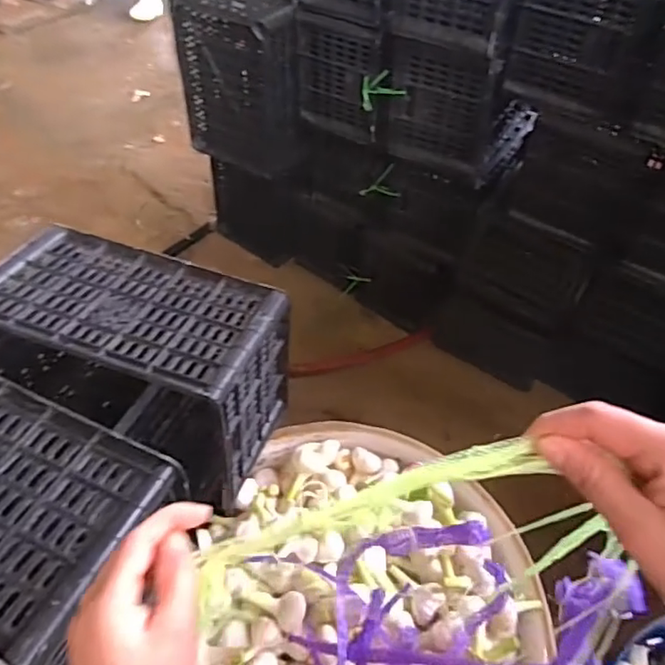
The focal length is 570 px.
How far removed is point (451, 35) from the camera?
105.8 cm

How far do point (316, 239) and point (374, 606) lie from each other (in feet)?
3.86

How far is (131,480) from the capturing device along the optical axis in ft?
2.19

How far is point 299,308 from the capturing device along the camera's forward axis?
190.7 cm

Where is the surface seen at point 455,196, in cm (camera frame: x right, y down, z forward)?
(30.9, -34.5, 137.3)

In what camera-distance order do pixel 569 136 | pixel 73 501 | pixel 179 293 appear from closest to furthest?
pixel 73 501 → pixel 179 293 → pixel 569 136

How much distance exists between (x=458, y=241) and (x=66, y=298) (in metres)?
0.96

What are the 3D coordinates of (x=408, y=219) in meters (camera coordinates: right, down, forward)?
(0.202, -0.306, 1.480)

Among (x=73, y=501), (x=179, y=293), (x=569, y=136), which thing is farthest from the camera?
(x=569, y=136)

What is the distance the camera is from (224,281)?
88.4 cm

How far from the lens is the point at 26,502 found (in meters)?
0.64

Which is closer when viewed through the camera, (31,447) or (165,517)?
(165,517)

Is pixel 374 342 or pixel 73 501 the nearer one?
pixel 73 501

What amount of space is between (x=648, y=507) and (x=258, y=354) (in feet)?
2.10

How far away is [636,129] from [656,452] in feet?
3.33

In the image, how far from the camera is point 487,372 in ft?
5.38

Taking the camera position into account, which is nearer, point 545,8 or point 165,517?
point 165,517

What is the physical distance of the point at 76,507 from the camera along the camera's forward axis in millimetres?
648

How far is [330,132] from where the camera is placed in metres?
1.43

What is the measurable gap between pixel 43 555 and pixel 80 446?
0.381 feet

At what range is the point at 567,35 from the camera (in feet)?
3.27

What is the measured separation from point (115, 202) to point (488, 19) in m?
1.67

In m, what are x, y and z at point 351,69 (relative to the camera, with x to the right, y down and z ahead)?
(0.044, -0.609, 1.238)
